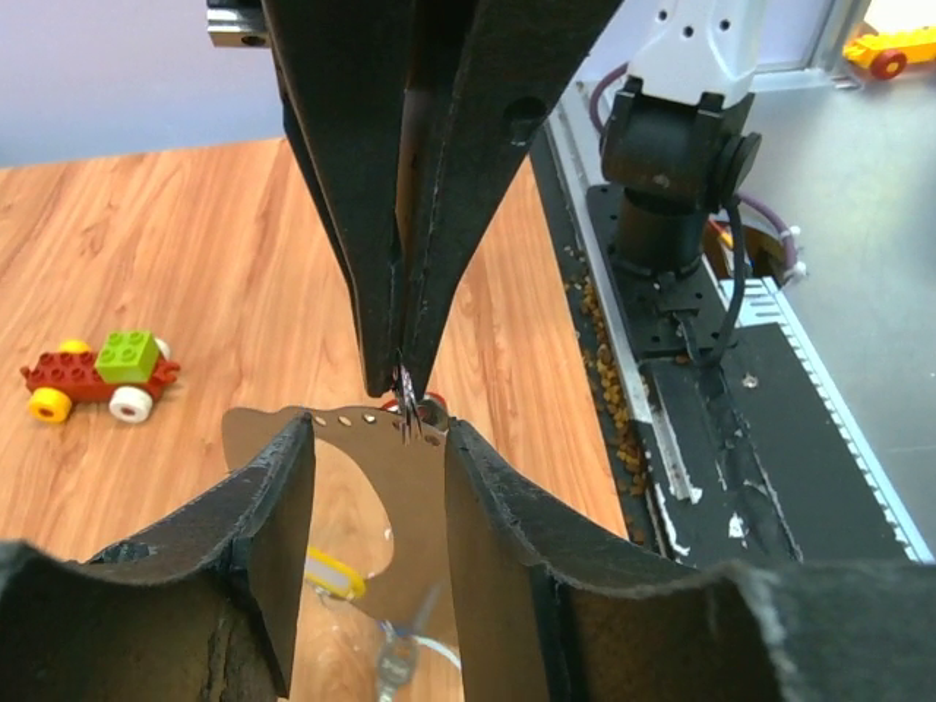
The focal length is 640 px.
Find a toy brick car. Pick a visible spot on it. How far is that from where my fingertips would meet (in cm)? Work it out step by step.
Where the fingertips would meet: at (379, 430), depth ≈ 14.9 cm
Toy brick car: at (122, 376), depth ≈ 43.5 cm
Ahead = object depth − fingertip depth = 43.5 − 14.9 = 28.6 cm
Right of the fingertips ≈ -18.0 cm
Down from the fingertips ≈ -0.4 cm
Distance = √(ahead² + right² + down²) = √(28.6² + (-18.0)² + (-0.4)²) = 33.8 cm
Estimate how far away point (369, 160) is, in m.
0.110
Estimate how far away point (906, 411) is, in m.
0.386
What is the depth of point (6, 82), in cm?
72.2
